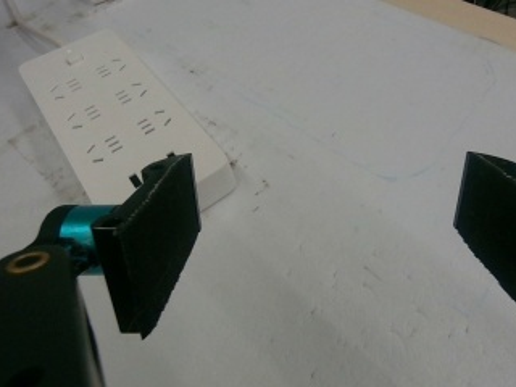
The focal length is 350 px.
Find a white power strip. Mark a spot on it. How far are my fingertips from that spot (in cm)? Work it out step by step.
Where the fingertips would meet: at (327, 213), depth ≈ 11.2 cm
White power strip: at (120, 123), depth ≈ 25.7 cm
Forward = object depth − fingertip depth = 25.7 − 11.2 = 14.5 cm
Right of the fingertips ≈ -14.1 cm
Down from the fingertips ≈ -5.8 cm
Total distance = √(forward² + right² + down²) = √(14.5² + (-14.1)² + (-5.8)²) = 21.0 cm
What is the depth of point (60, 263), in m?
0.065
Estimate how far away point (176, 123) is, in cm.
25.3
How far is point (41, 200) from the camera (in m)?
0.258
